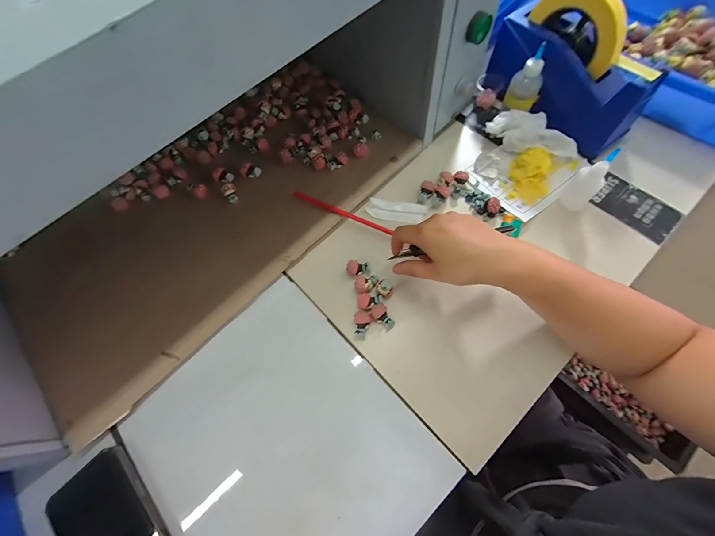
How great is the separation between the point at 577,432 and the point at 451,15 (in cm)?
56.5

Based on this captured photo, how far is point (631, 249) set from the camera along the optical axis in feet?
1.234

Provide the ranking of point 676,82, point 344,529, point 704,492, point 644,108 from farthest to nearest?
point 644,108 > point 676,82 > point 344,529 > point 704,492

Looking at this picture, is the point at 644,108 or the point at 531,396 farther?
the point at 644,108

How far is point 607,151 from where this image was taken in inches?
17.52

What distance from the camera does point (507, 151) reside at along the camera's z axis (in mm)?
427

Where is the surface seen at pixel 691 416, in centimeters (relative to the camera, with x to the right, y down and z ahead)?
(27.9, 12.4, 25.6)

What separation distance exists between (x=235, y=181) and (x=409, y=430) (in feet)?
1.258

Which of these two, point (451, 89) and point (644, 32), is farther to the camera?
point (644, 32)

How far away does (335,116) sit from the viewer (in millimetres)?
450

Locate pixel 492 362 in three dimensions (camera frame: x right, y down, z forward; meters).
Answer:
(0.145, 0.102, 0.330)

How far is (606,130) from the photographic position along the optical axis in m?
0.372

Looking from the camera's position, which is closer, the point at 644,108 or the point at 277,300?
the point at 277,300

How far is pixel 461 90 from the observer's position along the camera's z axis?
1.297 feet

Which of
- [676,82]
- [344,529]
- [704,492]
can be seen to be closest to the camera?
[704,492]

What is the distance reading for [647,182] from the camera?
43.5cm

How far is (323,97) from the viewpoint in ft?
1.524

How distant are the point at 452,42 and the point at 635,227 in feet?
1.013

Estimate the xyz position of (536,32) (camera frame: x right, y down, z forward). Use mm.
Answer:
(223, -294, 381)

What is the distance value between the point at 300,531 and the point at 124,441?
0.697ft

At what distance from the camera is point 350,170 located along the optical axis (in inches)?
16.71

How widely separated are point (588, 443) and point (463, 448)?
27.6cm

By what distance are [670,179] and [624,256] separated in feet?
0.457
